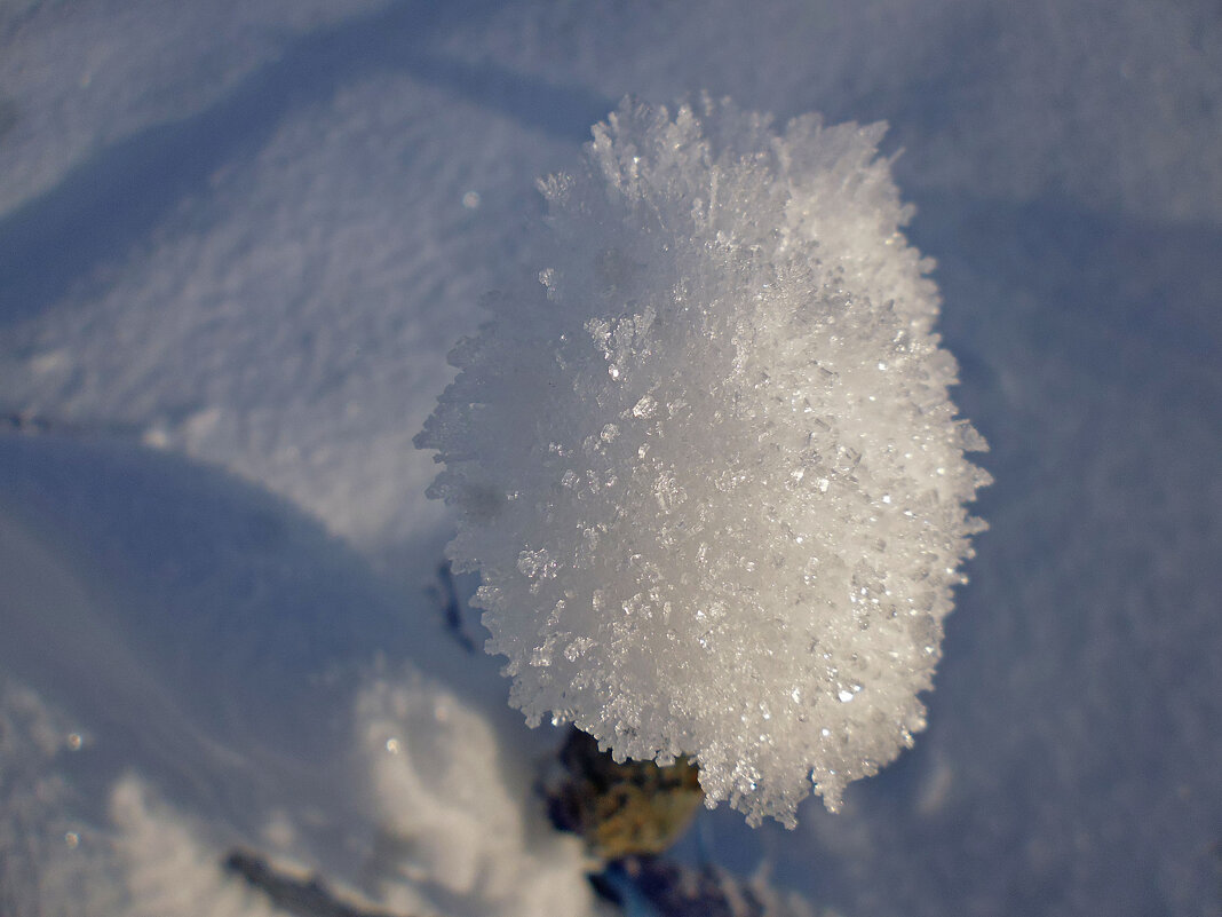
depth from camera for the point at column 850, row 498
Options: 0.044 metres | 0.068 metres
0.068 metres

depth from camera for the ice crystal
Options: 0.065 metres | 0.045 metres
0.065 metres

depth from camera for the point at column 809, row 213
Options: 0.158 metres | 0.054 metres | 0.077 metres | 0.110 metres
0.077 metres

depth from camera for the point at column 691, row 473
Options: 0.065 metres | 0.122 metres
0.065 metres

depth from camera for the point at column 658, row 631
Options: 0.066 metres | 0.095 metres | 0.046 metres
0.066 metres

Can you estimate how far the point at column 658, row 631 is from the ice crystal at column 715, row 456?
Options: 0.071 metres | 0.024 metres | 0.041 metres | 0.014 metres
0.014 metres

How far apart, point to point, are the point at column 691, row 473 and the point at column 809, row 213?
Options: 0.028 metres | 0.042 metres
0.028 metres

